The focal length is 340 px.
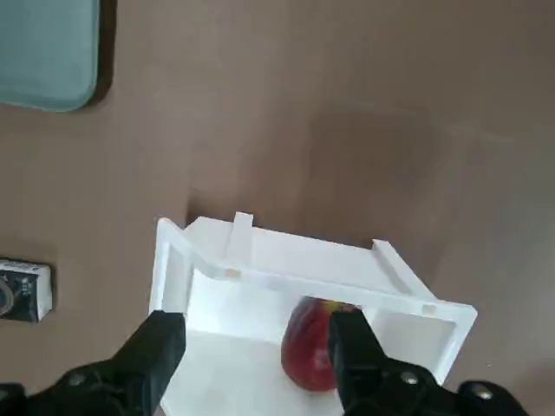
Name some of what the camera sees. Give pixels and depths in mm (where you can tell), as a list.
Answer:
- apple [314, 345]: 287 mm
- box [261, 261]

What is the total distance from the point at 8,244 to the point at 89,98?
166 millimetres

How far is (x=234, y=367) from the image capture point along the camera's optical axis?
318 mm

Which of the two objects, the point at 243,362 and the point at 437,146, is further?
the point at 243,362

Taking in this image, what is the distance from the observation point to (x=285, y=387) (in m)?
0.31

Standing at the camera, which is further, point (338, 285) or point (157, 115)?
point (157, 115)

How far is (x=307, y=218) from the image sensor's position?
319 mm

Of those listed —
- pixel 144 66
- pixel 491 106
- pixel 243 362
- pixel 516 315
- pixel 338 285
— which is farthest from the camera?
pixel 516 315

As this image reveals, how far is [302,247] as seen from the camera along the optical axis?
11.63 inches

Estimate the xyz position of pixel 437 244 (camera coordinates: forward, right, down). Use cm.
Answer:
(33.3, 15.7, 3.3)

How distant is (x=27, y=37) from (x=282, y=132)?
0.702 feet

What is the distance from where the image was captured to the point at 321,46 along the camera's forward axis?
274mm

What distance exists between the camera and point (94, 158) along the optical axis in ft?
0.97

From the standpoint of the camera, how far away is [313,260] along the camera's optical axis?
272 millimetres

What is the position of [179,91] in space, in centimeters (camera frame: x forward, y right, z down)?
(28.0, -8.5, -10.1)

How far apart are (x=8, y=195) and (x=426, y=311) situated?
0.36 metres

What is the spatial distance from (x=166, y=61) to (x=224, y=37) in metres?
0.05

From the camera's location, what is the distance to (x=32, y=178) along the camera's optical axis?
29.8 centimetres
